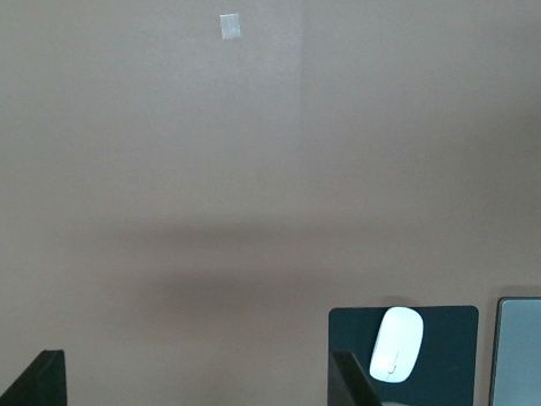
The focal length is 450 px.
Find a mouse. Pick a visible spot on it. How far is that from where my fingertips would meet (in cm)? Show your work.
Where the fingertips would meet: pixel (197, 361), depth ≈ 16.4 cm
Mouse: pixel (396, 351), depth ≈ 60.9 cm
Forward = object depth - fingertip depth = 60.9 - 16.4 = 44.5 cm
Right of the fingertips ≈ 24.6 cm
Down from the fingertips ≈ 15.6 cm
Straight-line distance = sqrt(forward^2 + right^2 + down^2) = sqrt(44.5^2 + 24.6^2 + 15.6^2) = 53.2 cm
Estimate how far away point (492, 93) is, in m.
0.57
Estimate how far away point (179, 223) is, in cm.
61.2
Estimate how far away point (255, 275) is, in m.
0.62
